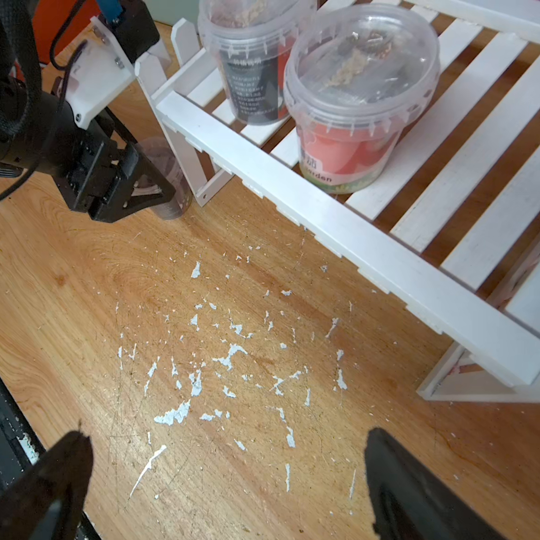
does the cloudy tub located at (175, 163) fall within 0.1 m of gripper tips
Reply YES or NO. NO
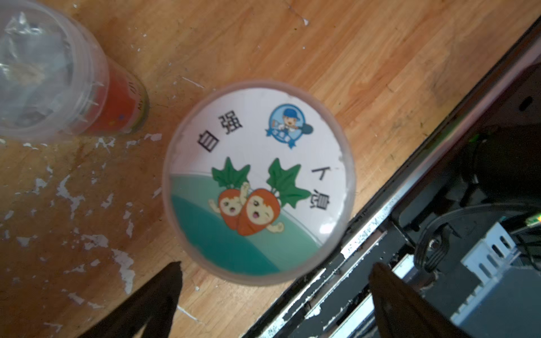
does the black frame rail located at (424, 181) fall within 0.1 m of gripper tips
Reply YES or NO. NO
